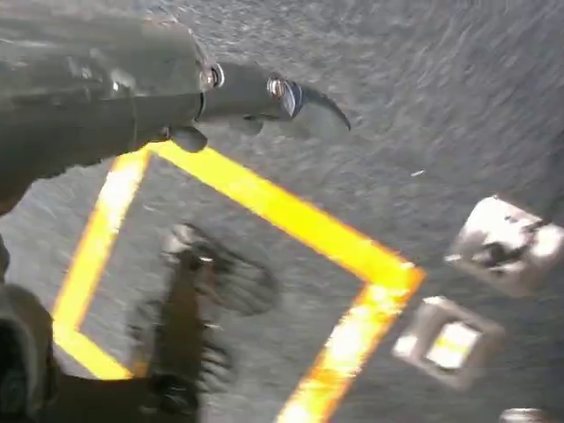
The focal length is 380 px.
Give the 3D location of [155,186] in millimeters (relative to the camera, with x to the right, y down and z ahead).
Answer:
(-215, -43, 627)

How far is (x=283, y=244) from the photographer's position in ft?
1.982

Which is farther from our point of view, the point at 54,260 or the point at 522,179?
the point at 54,260

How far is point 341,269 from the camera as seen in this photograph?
0.595 m

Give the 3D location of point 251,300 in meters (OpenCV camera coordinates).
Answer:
(-0.052, 0.148, 0.630)

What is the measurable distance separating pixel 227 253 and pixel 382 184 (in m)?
0.266

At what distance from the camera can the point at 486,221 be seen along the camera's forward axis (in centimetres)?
55.0

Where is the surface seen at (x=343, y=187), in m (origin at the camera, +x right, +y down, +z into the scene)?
(0.090, -0.036, 0.569)

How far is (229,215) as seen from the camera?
60.9cm

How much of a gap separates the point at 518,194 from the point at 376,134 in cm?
20.8

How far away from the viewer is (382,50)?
21.13 inches

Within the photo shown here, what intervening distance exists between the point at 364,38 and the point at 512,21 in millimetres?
184

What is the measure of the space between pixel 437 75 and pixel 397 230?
0.223 metres

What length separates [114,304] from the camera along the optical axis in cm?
68.1

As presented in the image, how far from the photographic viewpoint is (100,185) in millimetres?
645

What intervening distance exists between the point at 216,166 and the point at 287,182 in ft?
0.380

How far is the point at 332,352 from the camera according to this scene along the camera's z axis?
61.9 cm

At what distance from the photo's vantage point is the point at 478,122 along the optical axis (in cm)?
53.7

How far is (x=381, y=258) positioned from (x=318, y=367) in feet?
0.694
